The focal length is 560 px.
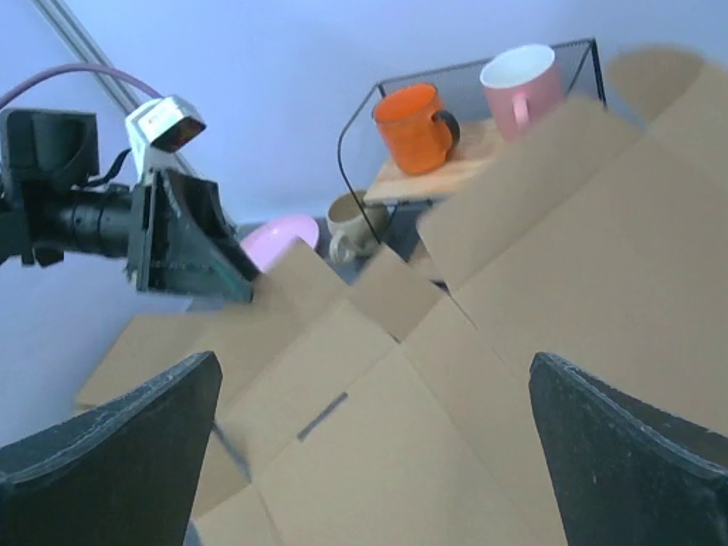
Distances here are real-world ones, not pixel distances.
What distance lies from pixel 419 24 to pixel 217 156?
508 millimetres

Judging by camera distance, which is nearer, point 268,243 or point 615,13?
point 615,13

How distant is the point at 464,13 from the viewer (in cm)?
71.3

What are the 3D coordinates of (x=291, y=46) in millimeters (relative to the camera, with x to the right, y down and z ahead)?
(-109, -341, 843)

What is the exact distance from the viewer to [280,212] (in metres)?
1.15

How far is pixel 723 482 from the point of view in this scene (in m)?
0.06

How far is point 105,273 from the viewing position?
1.00 metres

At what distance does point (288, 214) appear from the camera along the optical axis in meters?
1.15

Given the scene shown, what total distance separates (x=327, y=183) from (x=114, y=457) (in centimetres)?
96.9

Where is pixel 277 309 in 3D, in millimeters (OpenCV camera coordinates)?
(-68, 29, 441)

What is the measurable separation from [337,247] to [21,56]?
0.59 metres

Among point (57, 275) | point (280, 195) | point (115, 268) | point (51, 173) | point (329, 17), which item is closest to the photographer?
point (51, 173)

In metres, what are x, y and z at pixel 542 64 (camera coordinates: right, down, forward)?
(0.191, -0.223, 0.590)

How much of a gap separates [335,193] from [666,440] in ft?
3.25

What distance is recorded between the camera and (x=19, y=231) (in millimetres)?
429

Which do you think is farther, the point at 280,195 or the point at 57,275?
the point at 280,195

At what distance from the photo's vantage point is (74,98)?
0.97 meters

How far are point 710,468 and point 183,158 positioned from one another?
1154mm

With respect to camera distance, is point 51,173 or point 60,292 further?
point 60,292

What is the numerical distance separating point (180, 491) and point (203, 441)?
0.061 ft

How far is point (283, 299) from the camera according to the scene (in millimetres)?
444

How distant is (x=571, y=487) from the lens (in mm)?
115

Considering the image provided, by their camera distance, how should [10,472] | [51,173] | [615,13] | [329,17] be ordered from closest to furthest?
[10,472], [51,173], [615,13], [329,17]
